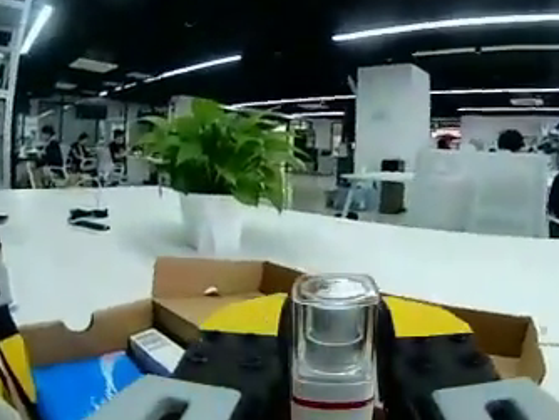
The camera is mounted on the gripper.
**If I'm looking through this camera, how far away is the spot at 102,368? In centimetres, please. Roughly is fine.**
23

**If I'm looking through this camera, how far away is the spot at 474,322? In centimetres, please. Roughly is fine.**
27

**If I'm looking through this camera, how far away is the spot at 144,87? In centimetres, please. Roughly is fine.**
518

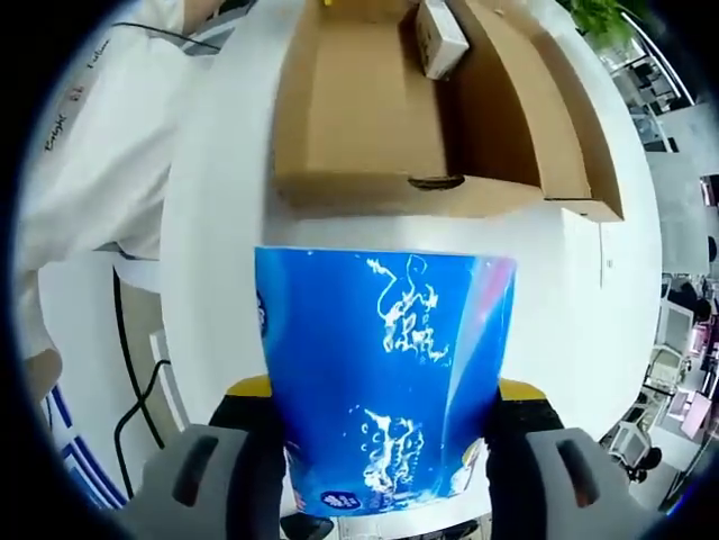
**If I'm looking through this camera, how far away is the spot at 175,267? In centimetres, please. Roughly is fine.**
17

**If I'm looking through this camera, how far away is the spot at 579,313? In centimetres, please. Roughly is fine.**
24

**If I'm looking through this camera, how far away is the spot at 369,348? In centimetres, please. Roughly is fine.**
7

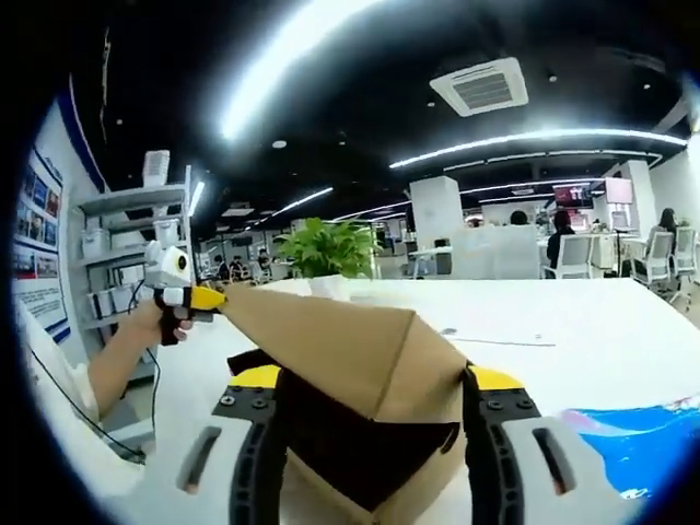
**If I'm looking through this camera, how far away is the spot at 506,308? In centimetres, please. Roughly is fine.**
56

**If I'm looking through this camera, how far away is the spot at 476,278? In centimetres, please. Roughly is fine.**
104

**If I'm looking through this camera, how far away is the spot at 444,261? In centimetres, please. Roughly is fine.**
431

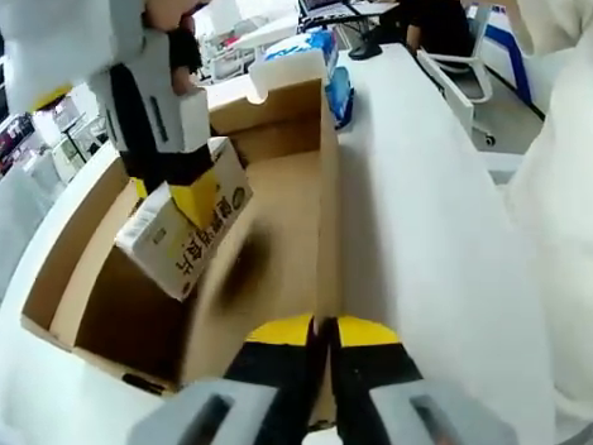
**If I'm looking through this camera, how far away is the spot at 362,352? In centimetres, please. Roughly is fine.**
8

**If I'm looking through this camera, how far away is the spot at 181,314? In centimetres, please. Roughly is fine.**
22

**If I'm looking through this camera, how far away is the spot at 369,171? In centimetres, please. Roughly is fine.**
28

